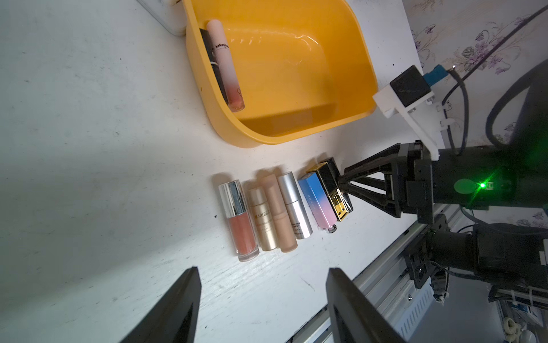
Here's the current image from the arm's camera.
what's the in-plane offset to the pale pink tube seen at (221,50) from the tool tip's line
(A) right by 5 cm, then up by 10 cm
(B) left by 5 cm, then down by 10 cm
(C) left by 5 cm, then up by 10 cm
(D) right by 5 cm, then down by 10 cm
(C) left by 5 cm, then up by 10 cm
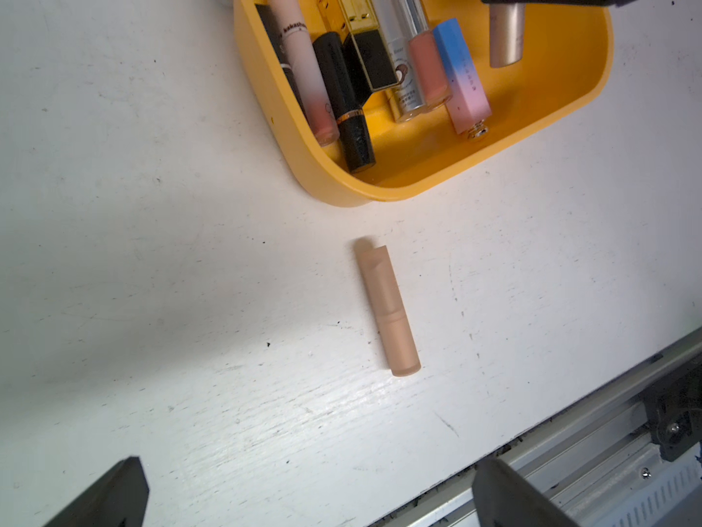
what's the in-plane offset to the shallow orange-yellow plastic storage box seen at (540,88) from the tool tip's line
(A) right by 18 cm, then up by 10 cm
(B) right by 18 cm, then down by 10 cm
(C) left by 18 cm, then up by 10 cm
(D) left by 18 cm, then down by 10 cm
(A) right by 18 cm, then up by 10 cm
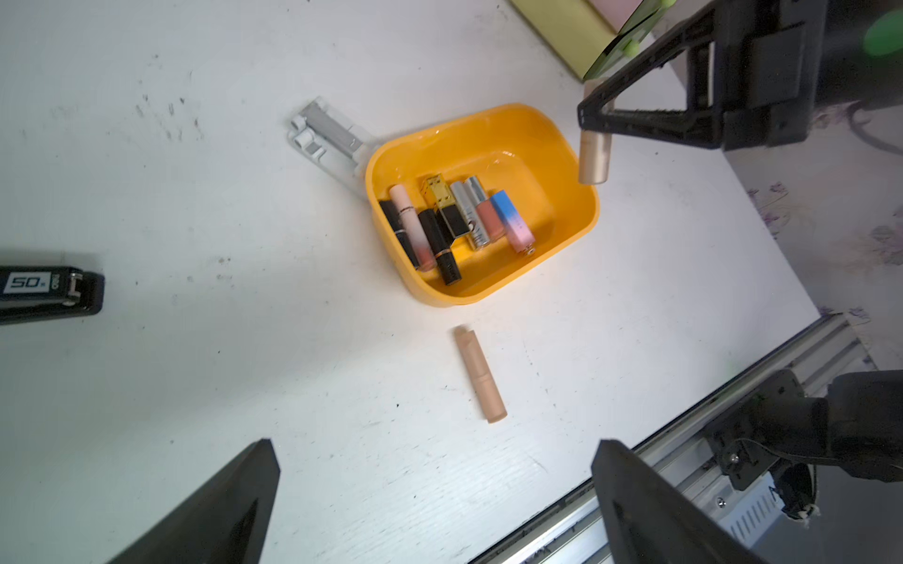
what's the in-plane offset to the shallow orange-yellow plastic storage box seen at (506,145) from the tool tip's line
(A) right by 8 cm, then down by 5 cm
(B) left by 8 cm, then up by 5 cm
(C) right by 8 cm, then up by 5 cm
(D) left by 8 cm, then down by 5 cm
(C) right by 8 cm, then up by 5 cm
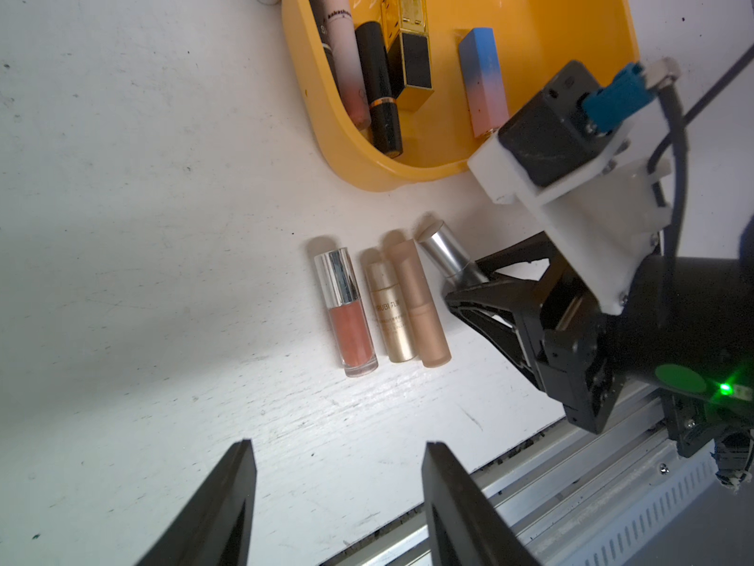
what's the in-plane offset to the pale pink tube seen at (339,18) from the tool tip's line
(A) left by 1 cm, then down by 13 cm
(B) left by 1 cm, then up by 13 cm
(B) left by 1 cm, then up by 13 cm
